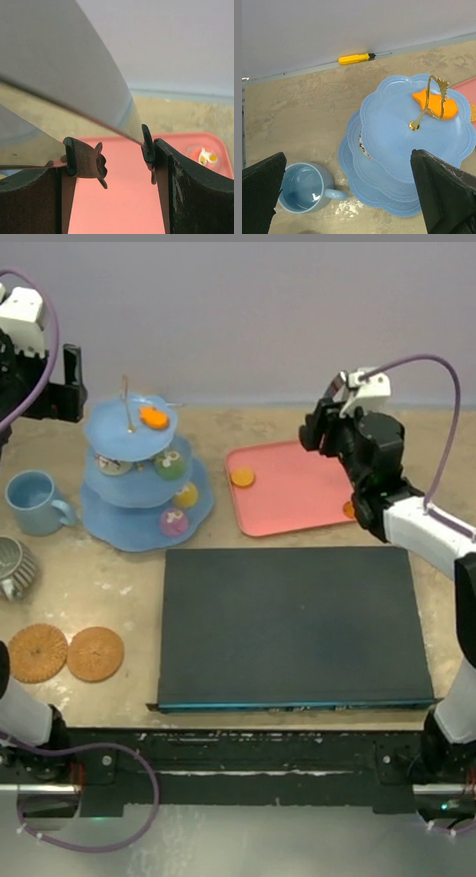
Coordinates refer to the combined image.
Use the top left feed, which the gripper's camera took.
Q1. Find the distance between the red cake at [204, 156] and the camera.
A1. In this image, the depth of the red cake at [204, 156] is roughly 0.318 m.

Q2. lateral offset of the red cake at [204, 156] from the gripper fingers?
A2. The sideways correction needed to align the end effector with the red cake at [204, 156] is 0.132 m to the right.

